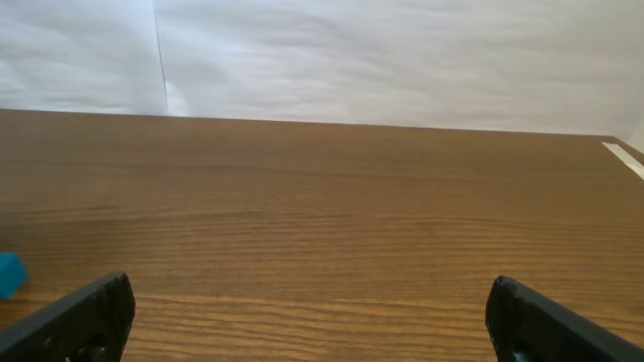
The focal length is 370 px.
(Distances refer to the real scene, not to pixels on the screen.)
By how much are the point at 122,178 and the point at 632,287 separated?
1.866 feet

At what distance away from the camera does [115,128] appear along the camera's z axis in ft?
1.86

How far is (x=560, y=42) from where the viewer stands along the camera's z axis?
1.938 ft

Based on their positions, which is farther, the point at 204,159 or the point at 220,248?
the point at 204,159

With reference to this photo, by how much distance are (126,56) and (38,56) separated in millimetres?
141

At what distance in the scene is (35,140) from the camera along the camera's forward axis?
518mm

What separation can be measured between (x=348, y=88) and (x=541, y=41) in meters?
0.31

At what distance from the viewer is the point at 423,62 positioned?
595mm

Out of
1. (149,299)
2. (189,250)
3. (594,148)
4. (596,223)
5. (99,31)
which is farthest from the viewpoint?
(594,148)

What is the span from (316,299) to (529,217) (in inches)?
11.58

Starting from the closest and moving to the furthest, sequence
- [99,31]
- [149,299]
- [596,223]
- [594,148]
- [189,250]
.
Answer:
[149,299] < [189,250] < [596,223] < [99,31] < [594,148]

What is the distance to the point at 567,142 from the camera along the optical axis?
0.65 metres

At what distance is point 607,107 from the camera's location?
2.157 ft

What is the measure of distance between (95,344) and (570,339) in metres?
0.10

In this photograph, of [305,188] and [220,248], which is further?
[305,188]

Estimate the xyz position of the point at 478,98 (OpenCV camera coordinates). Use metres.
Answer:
(0.268, -0.142, 0.633)

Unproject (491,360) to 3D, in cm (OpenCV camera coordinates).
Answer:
(12.8, 13.6, 27.9)

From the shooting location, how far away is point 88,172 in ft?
1.50

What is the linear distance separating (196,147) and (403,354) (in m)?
0.40

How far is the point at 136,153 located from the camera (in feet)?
1.66

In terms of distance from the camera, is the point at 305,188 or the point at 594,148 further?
the point at 594,148

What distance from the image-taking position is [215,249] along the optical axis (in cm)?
35.8

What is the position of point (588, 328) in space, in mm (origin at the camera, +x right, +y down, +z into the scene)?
(52, 29, 72)
